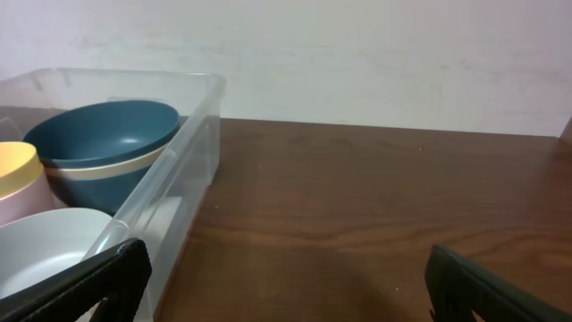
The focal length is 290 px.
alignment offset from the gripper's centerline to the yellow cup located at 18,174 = Left: 22.0 cm / down: 3.9 cm
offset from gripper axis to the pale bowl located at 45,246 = Left: 21.3 cm / down: 10.6 cm
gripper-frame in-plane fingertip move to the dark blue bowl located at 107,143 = Left: 24.6 cm / down: 7.4 cm
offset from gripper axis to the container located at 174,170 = Left: 8.8 cm / down: 3.3 cm
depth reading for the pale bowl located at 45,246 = 25.6 cm
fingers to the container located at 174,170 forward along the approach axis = 13.4 cm
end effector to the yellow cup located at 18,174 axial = 13.8 cm
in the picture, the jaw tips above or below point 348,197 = Below
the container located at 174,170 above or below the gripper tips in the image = Above
